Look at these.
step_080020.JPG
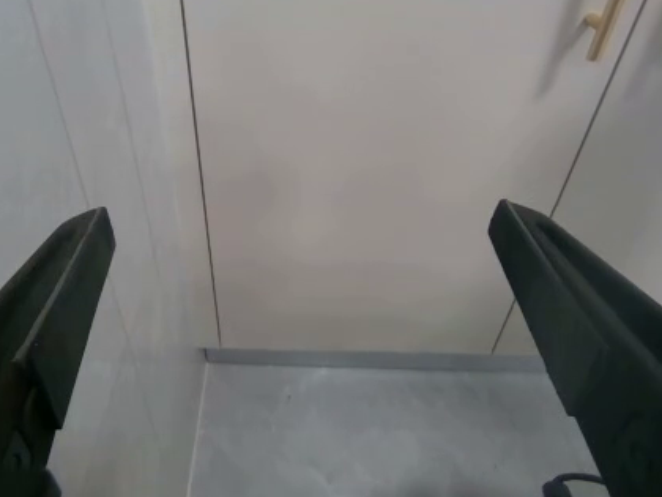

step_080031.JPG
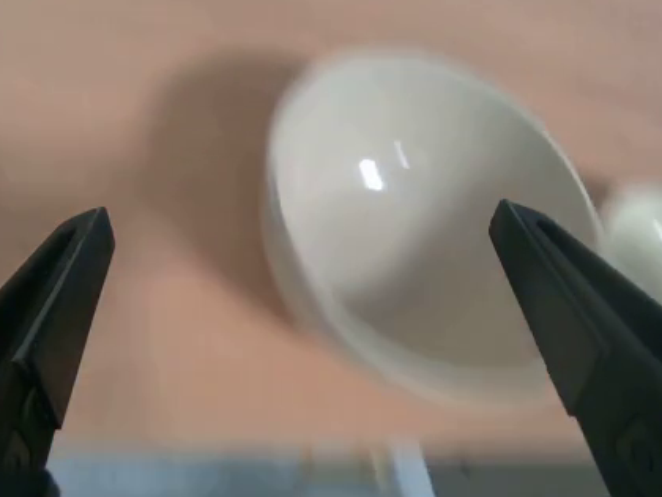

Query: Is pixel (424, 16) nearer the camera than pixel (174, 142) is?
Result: Nope.
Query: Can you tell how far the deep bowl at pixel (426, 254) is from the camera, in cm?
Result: 25.0 cm.
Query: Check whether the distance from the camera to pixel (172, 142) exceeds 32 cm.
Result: Nope.
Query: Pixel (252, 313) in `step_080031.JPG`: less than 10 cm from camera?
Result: Nope.
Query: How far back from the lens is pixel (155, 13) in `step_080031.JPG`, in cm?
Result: 25.4 cm.
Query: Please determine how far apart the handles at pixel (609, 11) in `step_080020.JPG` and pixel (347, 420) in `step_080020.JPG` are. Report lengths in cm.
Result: 62.0 cm.
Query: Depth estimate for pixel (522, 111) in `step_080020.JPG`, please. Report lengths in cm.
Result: 59.6 cm.
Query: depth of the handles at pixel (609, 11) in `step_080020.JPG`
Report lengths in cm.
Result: 52.5 cm.
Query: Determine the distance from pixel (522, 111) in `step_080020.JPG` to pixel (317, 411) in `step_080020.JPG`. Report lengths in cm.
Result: 52.0 cm.
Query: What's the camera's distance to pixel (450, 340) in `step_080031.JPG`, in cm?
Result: 21.9 cm.
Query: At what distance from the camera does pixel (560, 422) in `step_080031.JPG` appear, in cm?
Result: 26.6 cm.
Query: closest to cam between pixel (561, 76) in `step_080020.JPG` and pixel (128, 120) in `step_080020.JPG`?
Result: Pixel (128, 120) in `step_080020.JPG`.
